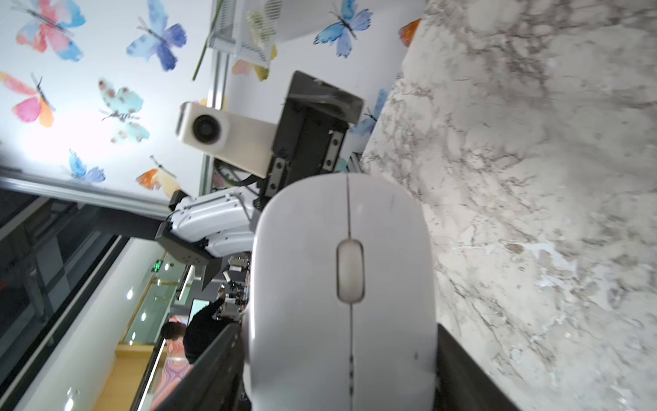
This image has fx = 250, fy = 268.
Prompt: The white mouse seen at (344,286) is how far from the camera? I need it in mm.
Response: It's about 73 millimetres away.

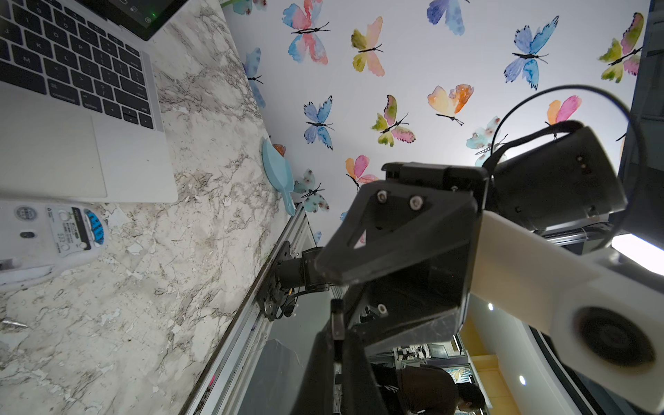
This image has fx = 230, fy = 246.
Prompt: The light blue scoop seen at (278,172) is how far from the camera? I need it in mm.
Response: It's about 665 millimetres away.

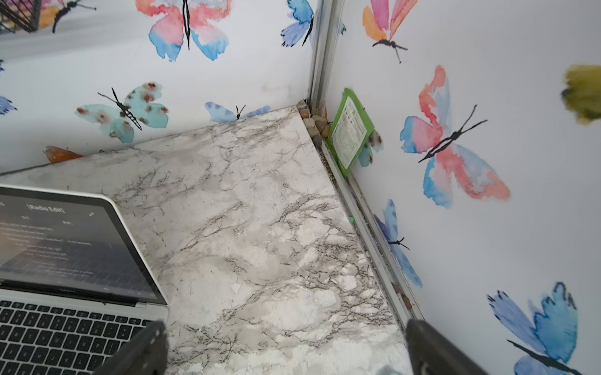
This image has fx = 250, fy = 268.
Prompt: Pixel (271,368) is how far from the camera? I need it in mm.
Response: It's about 327 millimetres away.

